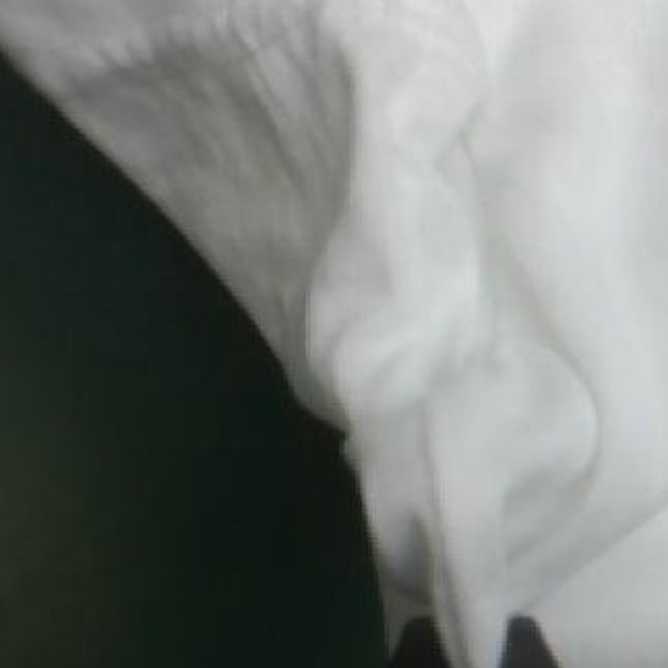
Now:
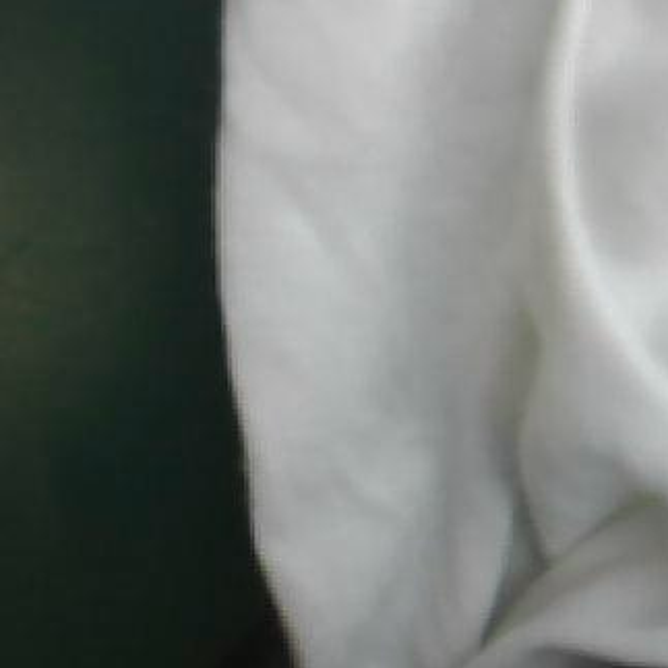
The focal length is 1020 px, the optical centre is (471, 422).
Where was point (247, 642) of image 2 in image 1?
on the gripper
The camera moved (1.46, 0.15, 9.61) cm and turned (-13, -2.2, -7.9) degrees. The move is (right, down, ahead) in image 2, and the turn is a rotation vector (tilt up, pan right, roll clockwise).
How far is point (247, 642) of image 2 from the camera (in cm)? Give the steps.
In image 1: it moves with the camera, so can't triangulate
Depth ≈ 10.8 cm
